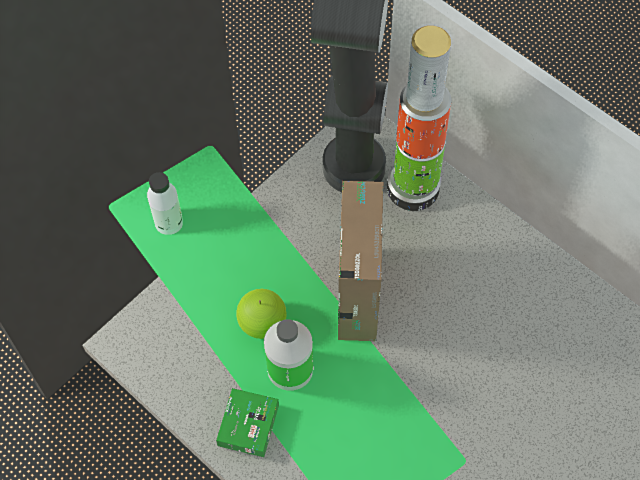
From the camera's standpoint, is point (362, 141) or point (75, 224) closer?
point (362, 141)

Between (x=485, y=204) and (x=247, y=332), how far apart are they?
0.45 meters

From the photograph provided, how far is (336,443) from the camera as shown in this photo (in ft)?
5.53

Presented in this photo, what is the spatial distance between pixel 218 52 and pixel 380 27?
0.89 metres

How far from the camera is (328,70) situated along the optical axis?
3.05 metres

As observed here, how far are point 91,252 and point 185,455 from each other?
0.52m

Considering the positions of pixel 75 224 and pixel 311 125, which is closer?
pixel 75 224

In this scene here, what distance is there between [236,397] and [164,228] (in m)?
0.31

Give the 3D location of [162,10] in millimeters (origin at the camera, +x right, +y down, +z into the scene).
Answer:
(-273, -397, 2011)

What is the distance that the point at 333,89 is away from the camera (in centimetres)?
171.4

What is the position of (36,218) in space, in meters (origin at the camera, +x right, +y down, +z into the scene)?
(-0.517, -0.039, 2.118)

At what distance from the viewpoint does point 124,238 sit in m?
2.42

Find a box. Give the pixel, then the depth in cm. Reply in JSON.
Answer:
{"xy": [247, 422], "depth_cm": 167.5}

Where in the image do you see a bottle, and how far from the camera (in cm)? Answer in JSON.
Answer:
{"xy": [289, 354], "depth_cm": 163.0}

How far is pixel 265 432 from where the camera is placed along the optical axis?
166.8cm

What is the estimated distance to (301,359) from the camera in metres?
1.64

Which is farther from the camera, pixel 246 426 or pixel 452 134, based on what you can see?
pixel 452 134

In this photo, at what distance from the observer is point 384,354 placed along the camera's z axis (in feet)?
5.75

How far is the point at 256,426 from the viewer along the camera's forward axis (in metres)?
1.67
